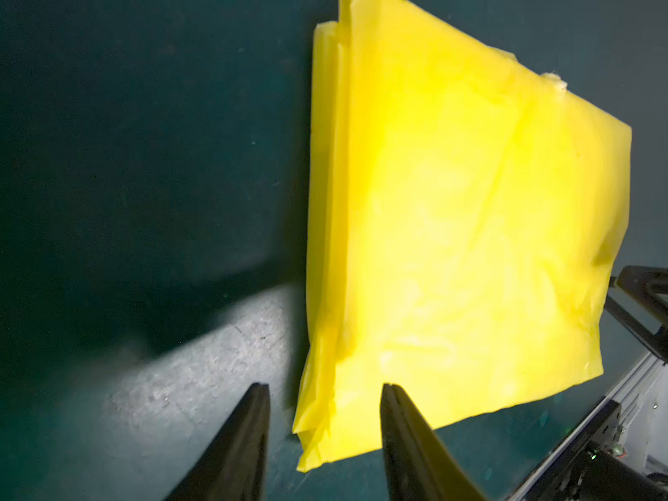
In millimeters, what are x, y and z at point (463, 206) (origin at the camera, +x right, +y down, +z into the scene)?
(58, -19, 128)

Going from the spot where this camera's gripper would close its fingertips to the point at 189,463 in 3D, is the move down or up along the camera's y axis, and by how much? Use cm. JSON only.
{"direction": "down", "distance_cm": 3.6}

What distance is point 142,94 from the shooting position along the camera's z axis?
0.09 meters

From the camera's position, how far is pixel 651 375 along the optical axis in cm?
43.6

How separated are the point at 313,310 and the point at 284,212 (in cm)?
4.3

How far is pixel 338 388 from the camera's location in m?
0.13

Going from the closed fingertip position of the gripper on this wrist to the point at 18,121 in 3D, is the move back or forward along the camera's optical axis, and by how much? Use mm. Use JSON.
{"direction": "back", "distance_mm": 23}

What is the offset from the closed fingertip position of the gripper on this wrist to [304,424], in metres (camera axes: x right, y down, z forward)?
(-0.012, 0.028, 0.037)

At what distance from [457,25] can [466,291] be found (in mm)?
115

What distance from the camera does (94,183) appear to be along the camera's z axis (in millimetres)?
84

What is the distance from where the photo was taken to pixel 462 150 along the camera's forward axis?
0.12 m

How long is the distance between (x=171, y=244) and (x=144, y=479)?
0.09 m

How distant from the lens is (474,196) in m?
0.13

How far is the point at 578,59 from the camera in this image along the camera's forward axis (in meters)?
0.19

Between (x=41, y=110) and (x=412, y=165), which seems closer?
(x=41, y=110)

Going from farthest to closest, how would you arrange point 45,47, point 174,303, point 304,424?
point 304,424 → point 174,303 → point 45,47

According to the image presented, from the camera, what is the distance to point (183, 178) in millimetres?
95

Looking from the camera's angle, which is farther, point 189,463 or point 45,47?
point 189,463

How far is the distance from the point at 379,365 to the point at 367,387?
0.01m

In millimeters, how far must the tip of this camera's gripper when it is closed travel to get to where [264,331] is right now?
41

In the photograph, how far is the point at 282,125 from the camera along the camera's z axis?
0.350 feet

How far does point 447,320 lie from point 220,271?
107mm

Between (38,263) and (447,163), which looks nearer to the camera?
(38,263)

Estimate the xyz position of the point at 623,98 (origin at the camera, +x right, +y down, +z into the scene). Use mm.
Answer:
(235, -116, 230)

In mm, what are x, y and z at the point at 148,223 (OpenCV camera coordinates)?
(-63, -9, 94)

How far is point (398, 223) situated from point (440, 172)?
1.06 inches

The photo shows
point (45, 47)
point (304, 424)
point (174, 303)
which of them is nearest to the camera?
point (45, 47)
